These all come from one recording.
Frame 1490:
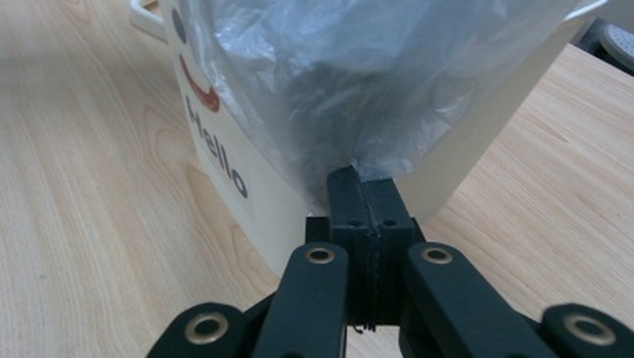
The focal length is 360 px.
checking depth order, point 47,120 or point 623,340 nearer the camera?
Should be point 623,340.
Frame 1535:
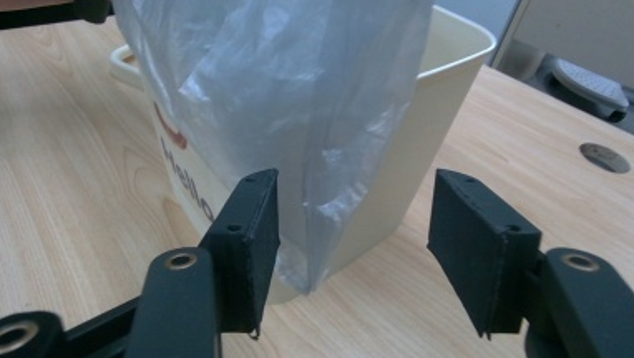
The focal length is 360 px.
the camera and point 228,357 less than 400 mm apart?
yep
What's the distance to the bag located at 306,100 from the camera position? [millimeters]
Roughly 114 mm.
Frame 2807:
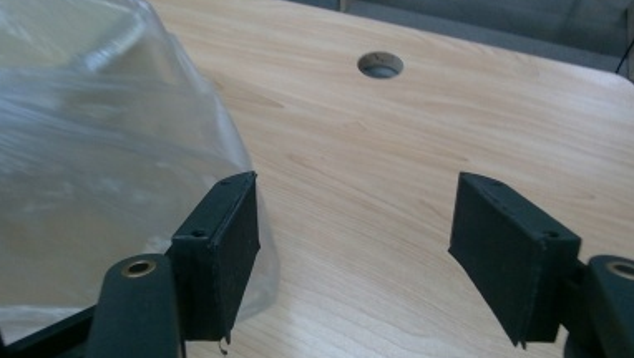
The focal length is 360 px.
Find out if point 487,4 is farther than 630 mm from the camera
yep
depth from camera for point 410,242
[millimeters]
Approximately 258 mm.
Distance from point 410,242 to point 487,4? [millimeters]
About 1688 mm.
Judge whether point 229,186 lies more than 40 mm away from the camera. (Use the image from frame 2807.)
yep
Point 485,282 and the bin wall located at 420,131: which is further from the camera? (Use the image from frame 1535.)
Farther: the bin wall located at 420,131
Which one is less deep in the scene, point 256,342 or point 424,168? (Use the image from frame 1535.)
Looks like point 256,342.
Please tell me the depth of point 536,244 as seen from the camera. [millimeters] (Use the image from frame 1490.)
Its depth is about 235 mm.
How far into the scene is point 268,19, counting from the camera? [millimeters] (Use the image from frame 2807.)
About 450 mm.
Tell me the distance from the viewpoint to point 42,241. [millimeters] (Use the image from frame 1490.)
About 199 mm.
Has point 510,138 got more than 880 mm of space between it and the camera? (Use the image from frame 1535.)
nope
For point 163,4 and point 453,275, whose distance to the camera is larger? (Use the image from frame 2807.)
Point 163,4 is more distant.
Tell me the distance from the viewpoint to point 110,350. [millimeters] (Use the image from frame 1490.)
Point 110,350 sits about 169 mm away.
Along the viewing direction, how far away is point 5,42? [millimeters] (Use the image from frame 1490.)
Maybe 305 mm.
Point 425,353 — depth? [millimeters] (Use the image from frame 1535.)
The camera is 206 mm from point 425,353.
